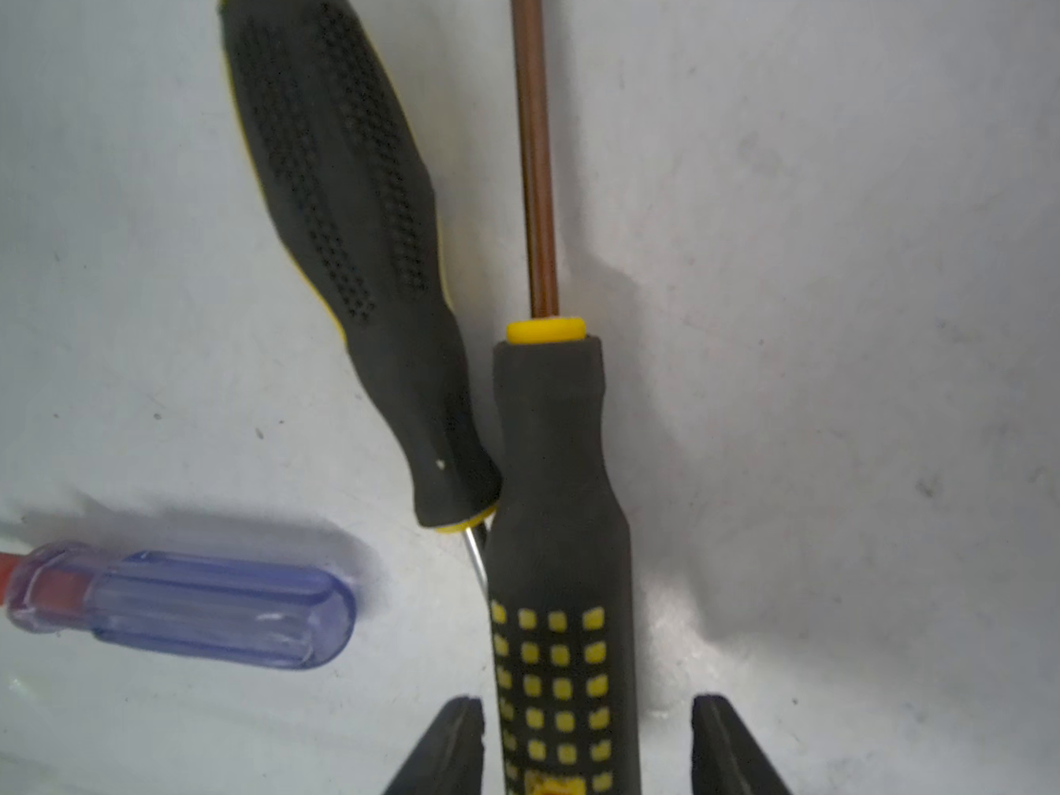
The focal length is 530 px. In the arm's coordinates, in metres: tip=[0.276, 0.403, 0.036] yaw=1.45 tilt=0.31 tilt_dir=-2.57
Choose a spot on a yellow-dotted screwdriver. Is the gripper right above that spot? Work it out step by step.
Yellow-dotted screwdriver: pixel (341, 172)
Spot straight below the gripper: (592, 726)
Gap right in the image ≈ -0.036 m
Gap up in the image ≈ 0.085 m
Image right, in the arm's axes = (cos(yaw), sin(yaw)) = (cos(1.45), sin(1.45)) = (0.121, 0.993)
Image up, in the arm's axes = (-sin(yaw), cos(yaw)) = (-0.993, 0.121)
Move = gap right * image right + gap up * image up = -0.036 * (0.121, 0.993) + 0.085 * (-0.993, 0.121) = (-0.089, -0.025) m
Target = tip + move = (0.276, 0.403) + (-0.089, -0.025) = (0.187, 0.378) m
Length of the move = sqrt((-0.089)^2 + (-0.025)^2) = 0.092 m
Lined up (within 0.02 m)? 0.092 >= 0.02, so no
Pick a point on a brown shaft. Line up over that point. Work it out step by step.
Brown shaft: pixel (525, 74)
Spot straight below the gripper: (592, 726)
Gap right in the image ≈ -0.013 m
Gap up in the image ≈ 0.102 m
Image right, in the arm's axes = (cos(yaw), sin(yaw)) = (cos(1.45), sin(1.45)) = (0.121, 0.993)
Image up, in the arm's axes = (-sin(yaw), cos(yaw)) = (-0.993, 0.121)
Move = gap right * image right + gap up * image up = -0.013 * (0.121, 0.993) + 0.102 * (-0.993, 0.121) = (-0.103, -0.001) m
Target = tip + move = (0.276, 0.403) + (-0.103, -0.001) = (0.173, 0.402) m
Length of the move = sqrt((-0.103)^2 + (-0.001)^2) = 0.103 m
Lined up before the move (within 0.02 m)? 0.103 >= 0.02, so no
